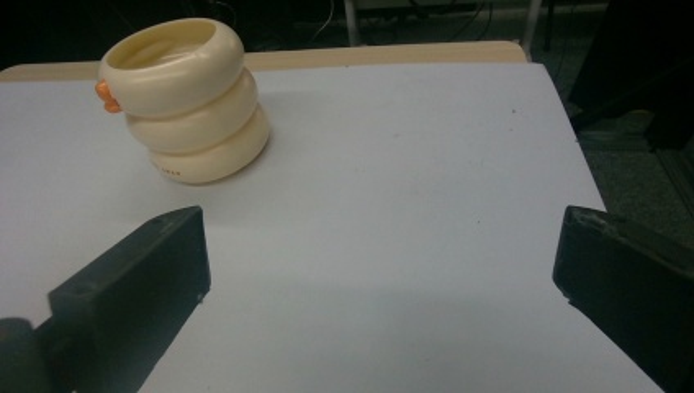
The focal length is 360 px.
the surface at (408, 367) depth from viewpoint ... 17.4 centimetres
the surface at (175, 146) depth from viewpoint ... 25.1 centimetres
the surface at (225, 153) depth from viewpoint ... 26.7 centimetres
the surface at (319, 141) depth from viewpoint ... 30.5 centimetres
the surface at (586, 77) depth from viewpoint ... 110.4 centimetres
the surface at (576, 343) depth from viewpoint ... 17.1 centimetres
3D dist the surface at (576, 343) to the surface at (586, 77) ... 121.4 centimetres
